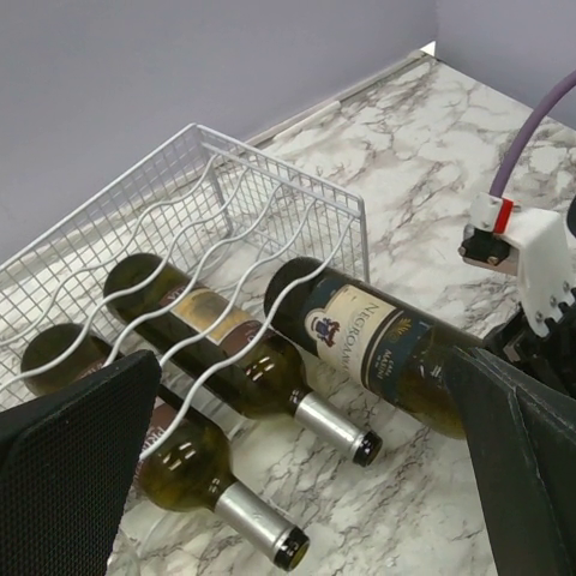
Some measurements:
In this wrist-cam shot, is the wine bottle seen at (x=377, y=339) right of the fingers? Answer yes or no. Yes.
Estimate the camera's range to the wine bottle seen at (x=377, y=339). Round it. The depth is 0.37 meters.
